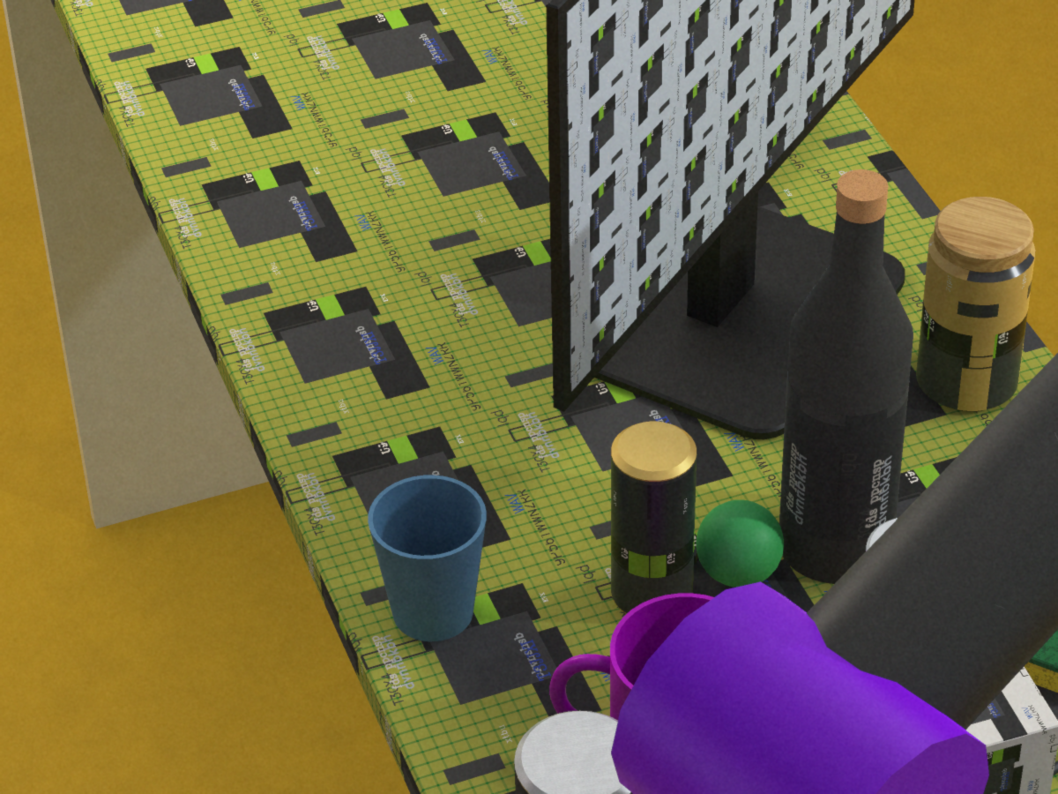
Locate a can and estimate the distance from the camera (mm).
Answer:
(651, 513), 1785 mm

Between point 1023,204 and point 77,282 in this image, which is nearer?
point 77,282

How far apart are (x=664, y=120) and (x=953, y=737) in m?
0.89

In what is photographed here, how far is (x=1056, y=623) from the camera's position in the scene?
104.3 cm

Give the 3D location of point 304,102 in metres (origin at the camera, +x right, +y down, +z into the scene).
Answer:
(-0.177, -0.232, 2.272)

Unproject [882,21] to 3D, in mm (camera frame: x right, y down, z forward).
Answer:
(258, -273, 2096)

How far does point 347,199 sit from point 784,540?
0.49 meters

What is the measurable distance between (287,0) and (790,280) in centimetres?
54.2

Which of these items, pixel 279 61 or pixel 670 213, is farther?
pixel 279 61

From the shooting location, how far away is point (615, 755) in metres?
1.02

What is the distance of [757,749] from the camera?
3.214 ft

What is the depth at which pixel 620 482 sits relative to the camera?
178.1 centimetres

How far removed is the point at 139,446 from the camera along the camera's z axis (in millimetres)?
3070

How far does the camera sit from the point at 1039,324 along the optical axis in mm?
3340

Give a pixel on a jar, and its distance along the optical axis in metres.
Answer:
[975,303], 1.922 metres

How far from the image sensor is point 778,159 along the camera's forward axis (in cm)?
201.1

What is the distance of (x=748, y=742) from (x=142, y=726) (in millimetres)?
1999

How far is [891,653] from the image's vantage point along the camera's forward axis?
1004 millimetres

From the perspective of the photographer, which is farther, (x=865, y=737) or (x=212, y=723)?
(x=212, y=723)
